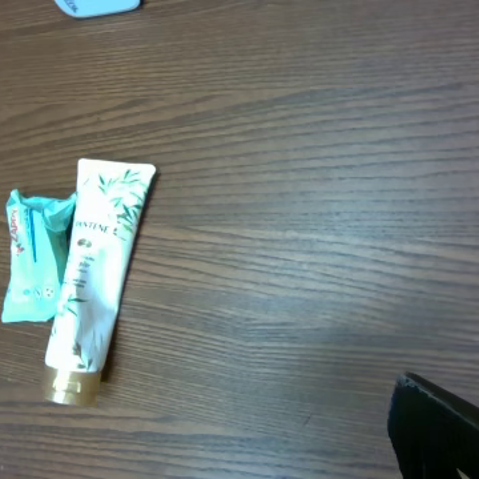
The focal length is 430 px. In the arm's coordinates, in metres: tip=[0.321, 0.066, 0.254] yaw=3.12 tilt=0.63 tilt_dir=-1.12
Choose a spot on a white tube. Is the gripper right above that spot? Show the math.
White tube: at (112, 188)
Where the gripper would land: (284, 319)
Offset right in the image ≈ -0.143 m
Offset up in the image ≈ 0.112 m
Image right, in the arm's axes = (cos(yaw), sin(yaw)) = (cos(3.12), sin(3.12)) = (-1.000, 0.022)
Image up, in the arm's axes = (-sin(yaw), cos(yaw)) = (-0.022, -1.000)
Move = offset right × image right + offset up × image up = -0.143 × (-1.000, 0.022) + 0.112 × (-0.022, -1.000) = (0.141, -0.115) m
Goal = tip + move = (0.321, 0.066) + (0.141, -0.115) = (0.462, -0.049) m
Length of the move = √(0.141² + (-0.115)²) = 0.182 m
Lined up (within 0.02 m)? 0.182 ≥ 0.02, so no
